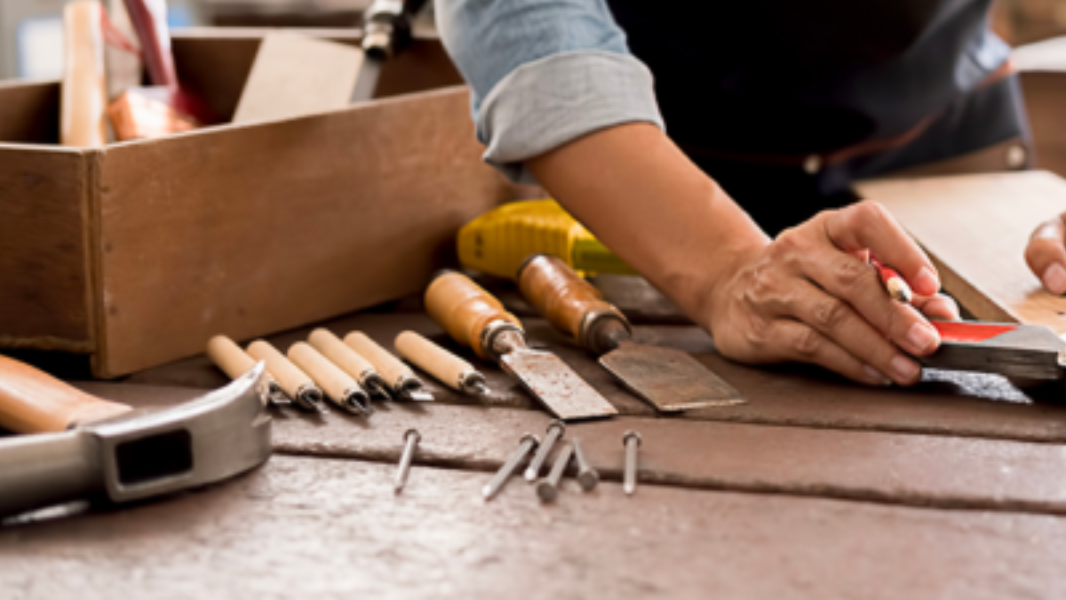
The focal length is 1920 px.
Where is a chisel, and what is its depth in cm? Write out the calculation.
Position in the image: (616, 340)
Endpoints: (521, 268), (739, 404)
Apparent size = √((739 − 521)² + (404 − 268)²) = 257 px
Physical size ≈ 13.5 cm
Distance = focal length × physical size ÷ apparent size = 1920 × 13.5 ÷ 257 = 100.9 cm
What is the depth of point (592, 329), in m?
1.008
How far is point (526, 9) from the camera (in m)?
1.050
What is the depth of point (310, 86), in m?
1.227
